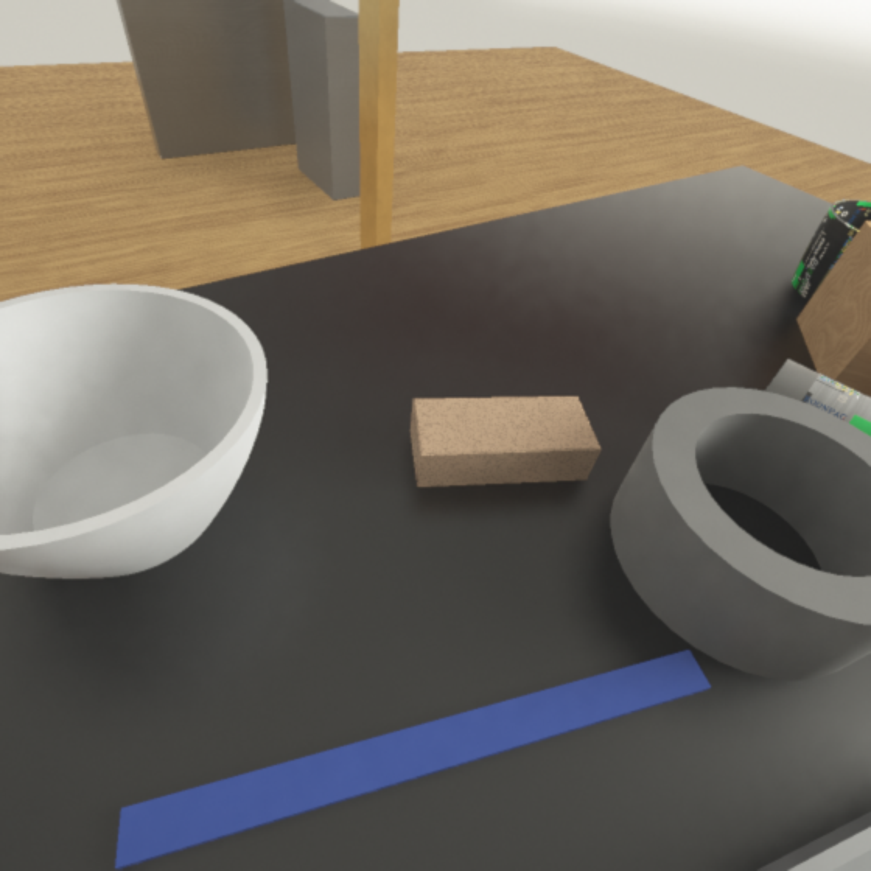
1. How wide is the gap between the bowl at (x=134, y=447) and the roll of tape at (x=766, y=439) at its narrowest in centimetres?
14.3
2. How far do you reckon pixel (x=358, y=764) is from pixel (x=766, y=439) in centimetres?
20.9
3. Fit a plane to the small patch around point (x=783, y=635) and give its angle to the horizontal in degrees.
90
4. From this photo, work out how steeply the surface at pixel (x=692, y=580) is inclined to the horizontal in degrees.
90
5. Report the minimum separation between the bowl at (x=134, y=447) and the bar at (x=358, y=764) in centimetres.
6.7
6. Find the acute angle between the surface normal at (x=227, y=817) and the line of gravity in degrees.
0
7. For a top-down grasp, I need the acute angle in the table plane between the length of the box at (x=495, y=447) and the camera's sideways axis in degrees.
7
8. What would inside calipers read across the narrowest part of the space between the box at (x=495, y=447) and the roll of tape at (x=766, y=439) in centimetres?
1.5
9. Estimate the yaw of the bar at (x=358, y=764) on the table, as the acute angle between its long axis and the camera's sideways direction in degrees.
16
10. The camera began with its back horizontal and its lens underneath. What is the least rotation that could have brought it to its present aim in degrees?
44
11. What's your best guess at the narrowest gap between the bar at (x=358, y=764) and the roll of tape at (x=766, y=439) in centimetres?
0.5
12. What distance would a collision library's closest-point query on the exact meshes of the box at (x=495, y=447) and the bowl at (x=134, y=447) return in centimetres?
6.7
